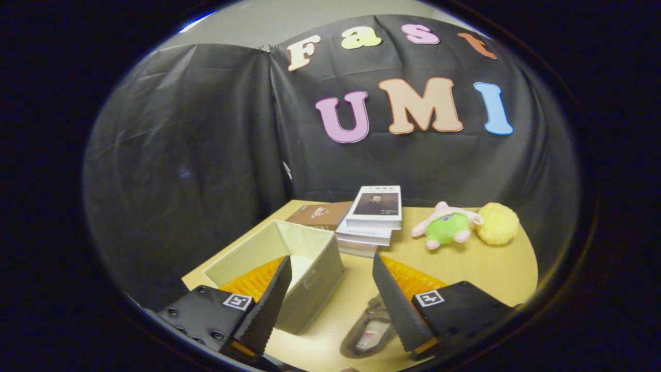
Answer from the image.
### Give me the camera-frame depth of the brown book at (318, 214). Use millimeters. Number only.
662

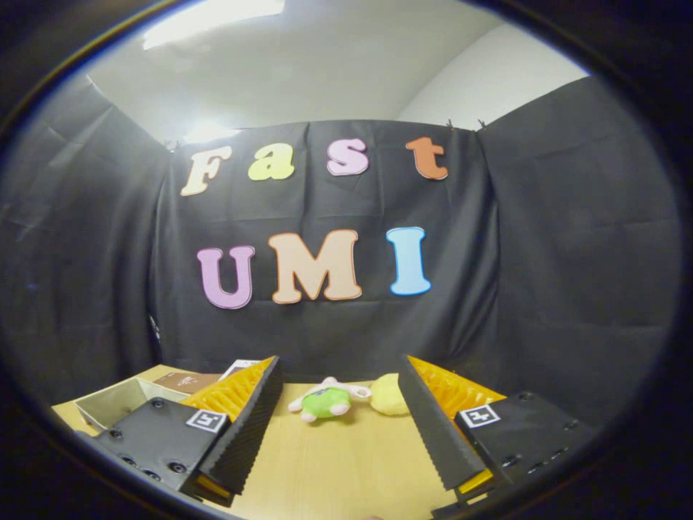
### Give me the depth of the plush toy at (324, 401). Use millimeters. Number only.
500

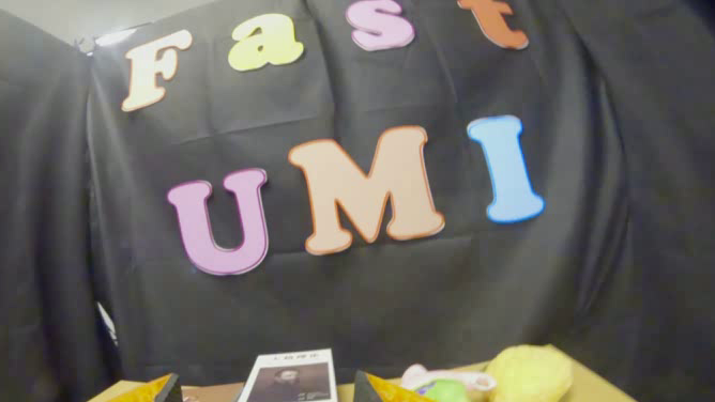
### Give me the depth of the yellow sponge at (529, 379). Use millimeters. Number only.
480

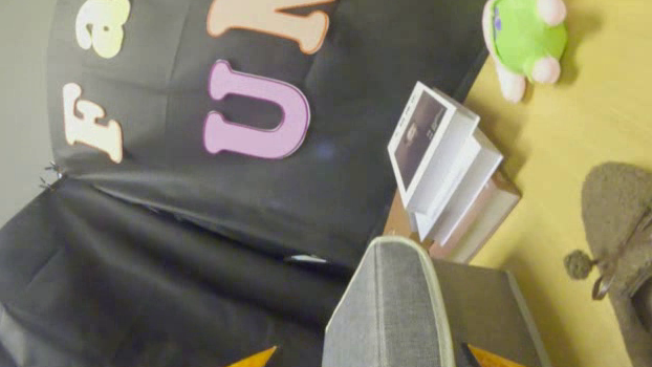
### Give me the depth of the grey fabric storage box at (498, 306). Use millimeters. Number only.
283

